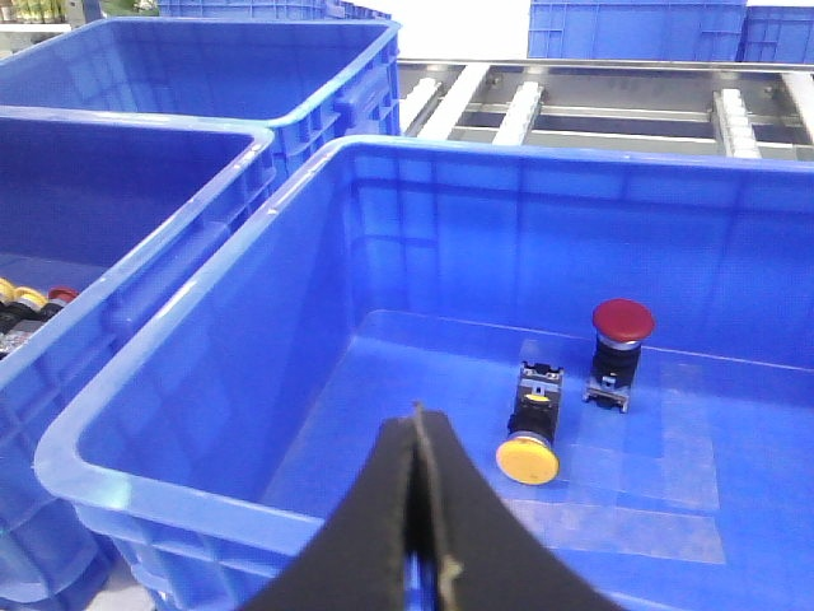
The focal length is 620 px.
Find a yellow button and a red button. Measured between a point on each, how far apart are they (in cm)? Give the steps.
Yellow button: at (527, 458), depth ≈ 39.6 cm
Red button: at (620, 318), depth ≈ 41.2 cm
Difference in the image plane ≈ 10.8 cm
Depth difference = 41.2 - 39.6 = 1.6 cm
Total distance = sqrt(difference in the image plane^2 + depth difference^2) = sqrt(10.8^2 + 1.6^2) = 10.9 cm
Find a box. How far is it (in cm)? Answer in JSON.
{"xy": [411, 267], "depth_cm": 51.4}
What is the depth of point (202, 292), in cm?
31.9
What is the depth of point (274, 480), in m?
0.415
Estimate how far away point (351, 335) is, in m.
0.521
